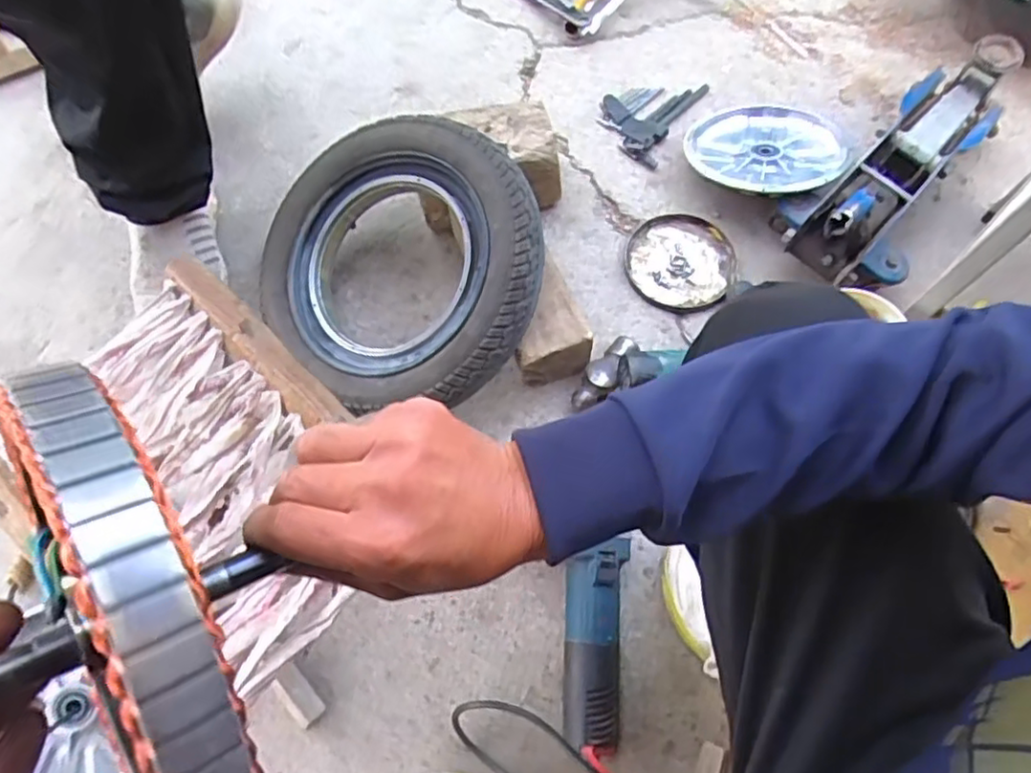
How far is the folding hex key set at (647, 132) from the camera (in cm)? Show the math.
Opposite edges: (602, 98), (703, 97)
Actual size ≈ 14.9 cm
Apparent size = √((703 - 602)² + (98 - 97)²) = 101 px
Focal length ≈ 660 px
Distance = focal length × actual size / apparent size = 660 × 14.9 / 101 = 97.4 cm
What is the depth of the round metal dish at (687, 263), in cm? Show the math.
Opposite edges: (623, 264), (737, 264)
Actual size ≈ 15.3 cm
Apparent size = 737 - 623 = 114 px
Distance = focal length × actual size / apparent size = 660 × 15.3 / 114 = 88.6 cm
